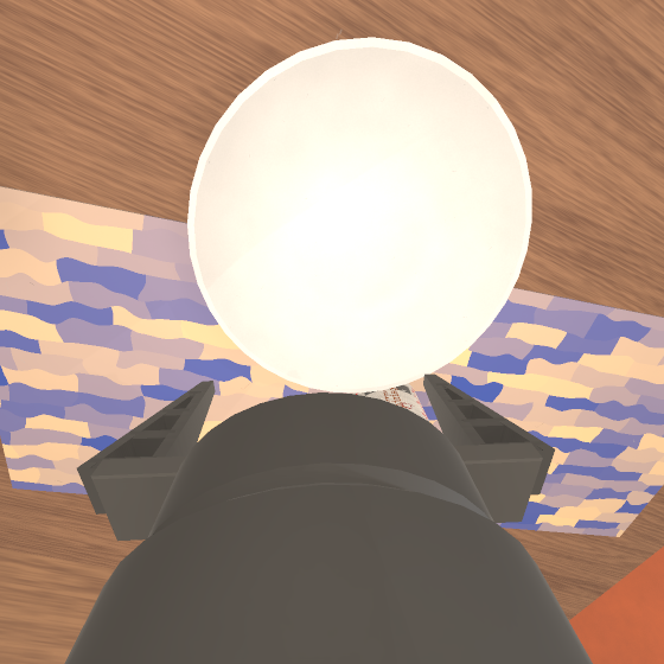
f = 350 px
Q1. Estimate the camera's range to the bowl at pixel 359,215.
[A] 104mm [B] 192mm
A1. B

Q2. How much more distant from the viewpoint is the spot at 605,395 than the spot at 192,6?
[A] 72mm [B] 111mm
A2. B

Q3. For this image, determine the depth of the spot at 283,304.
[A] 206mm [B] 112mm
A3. A

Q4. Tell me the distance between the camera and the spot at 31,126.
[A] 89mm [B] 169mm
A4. B

